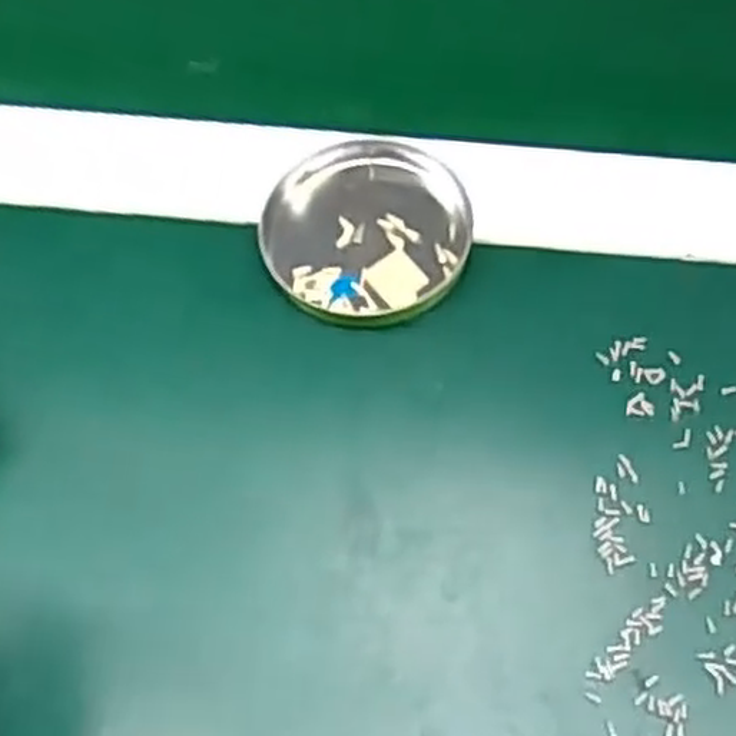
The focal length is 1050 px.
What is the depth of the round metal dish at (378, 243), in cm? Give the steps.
Opposite edges: (257, 231), (473, 231)
True size ~ 7.0 cm
Size in pixels = 473 - 257 = 216 px
Depth = focal length * true size / size in pixels = 1050 * 7.0 / 216 = 34.0 cm
